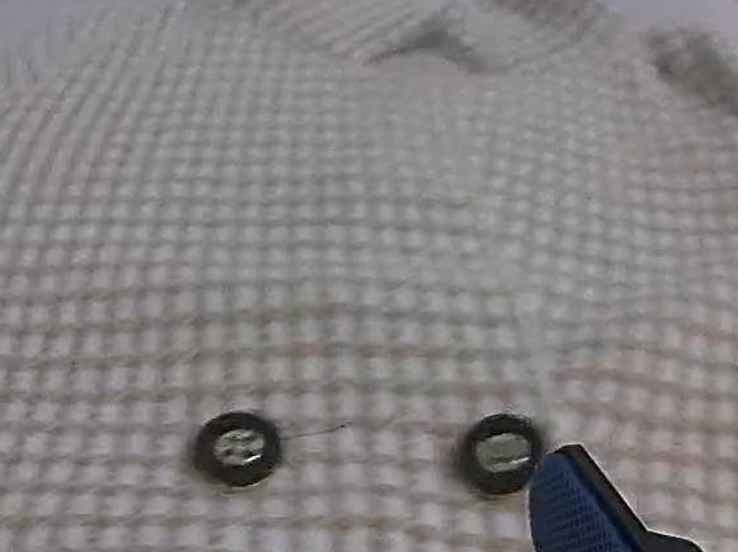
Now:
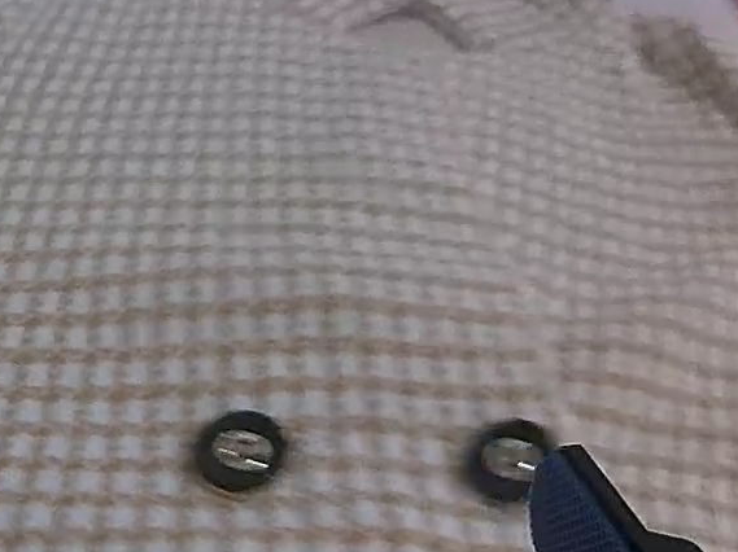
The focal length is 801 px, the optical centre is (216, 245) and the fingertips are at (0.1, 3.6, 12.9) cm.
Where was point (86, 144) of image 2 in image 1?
[106, 171]
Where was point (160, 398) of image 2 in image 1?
[166, 401]
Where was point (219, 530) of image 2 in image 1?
[213, 518]
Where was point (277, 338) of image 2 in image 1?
[278, 344]
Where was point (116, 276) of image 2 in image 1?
[130, 289]
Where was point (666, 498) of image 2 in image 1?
[667, 491]
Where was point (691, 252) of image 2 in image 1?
[700, 252]
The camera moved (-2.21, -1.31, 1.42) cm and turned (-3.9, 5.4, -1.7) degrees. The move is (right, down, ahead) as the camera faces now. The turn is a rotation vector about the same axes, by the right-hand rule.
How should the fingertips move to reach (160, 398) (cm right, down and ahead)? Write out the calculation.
Match in image 1: (166, 401)
Lens distortion: small
Corrected for the turn = (166, 401) rotated by (3.9, -5.4, 1.7) degrees = (87, 344)
Parallax in x = 87 - 160 = -73 px
Pixels from centre = 87 - 216 = -129 px
Depth = (focal length * move right - pixels from centre * move ahead) / parallax = (801 * (-2.21) - (-129) * 1.42) / (-73) = (-1770.21 - (-183.18)) / (-73) = -1587.03 / (-73) = 21.7 cm
Right of the camera = (x - centre x) * depth / focal length = (160 - 216) * 21.7 / 801 = -1.5 cm
Down from the camera = (y - centre y) * depth / focal length = (398 - 245) * 21.7 / 801 = 4.1 cm
From the fingertips = (right, down, depth) - fingertips = (-1.5, 4.1, 21.7) - (0.1, 3.6, 12.9) = (-1.6, 0.5, 8.8) cm
Would the fingertips close on that exact spot? no
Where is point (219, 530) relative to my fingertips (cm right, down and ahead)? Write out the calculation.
Match in image 1: (213, 518)
Lens distortion: small
Corrected for the turn = (213, 518) rotated by (3.9, -5.4, 1.7) degrees = (131, 458)
Parallax in x = 131 - 219 = -88 px
Pixels from centre = 131 - 216 = -85 px
Depth = (focal length * move right - pixels from centre * move ahead) / parallax = (801 * (-2.21) - (-85) * 1.42) / (-88) = (-1770.21 - (-120.7)) / (-88) = -1649.51 / (-88) = 18.7 cm
Right of the camera: about 0.1 cm
Down from the camera: about 7.0 cm
From the fingertips = (right, down, depth) - fingertips = (0.1, 7.0, 18.7) - (0.1, 3.6, 12.9) = (0.0, 3.4, 5.8) cm
Would the fingertips close on that exact spot? no
